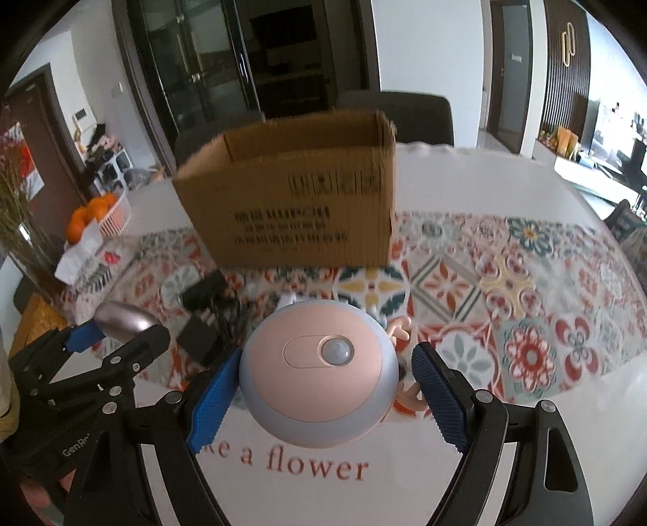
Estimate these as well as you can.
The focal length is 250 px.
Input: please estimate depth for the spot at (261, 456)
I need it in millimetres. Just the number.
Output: 182
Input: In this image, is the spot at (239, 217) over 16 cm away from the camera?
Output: yep
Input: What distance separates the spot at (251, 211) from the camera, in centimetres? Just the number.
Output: 24.3
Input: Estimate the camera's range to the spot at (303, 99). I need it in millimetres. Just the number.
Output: 2606
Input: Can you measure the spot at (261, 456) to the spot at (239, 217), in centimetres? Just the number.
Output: 24.2
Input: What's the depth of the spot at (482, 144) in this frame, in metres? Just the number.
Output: 2.231
